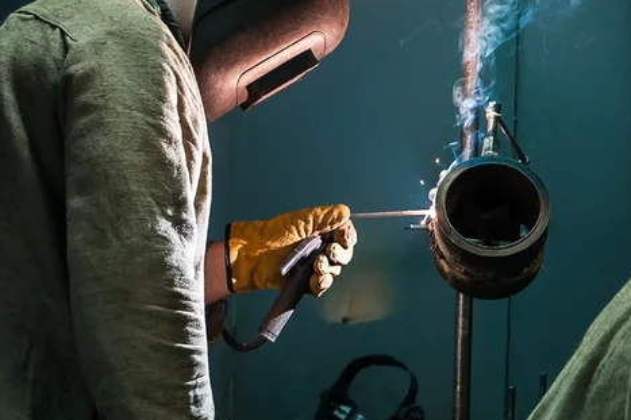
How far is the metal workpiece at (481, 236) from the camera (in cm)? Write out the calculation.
Endpoints: (489, 155), (489, 300)
Physical span ≈ 25.3 cm
Span in the image = 300 − 155 = 145 px
Focal length ≈ 1020 px
Depth = focal length × physical span ÷ span in the image = 1020 × 25.3 ÷ 145 = 178.0 cm
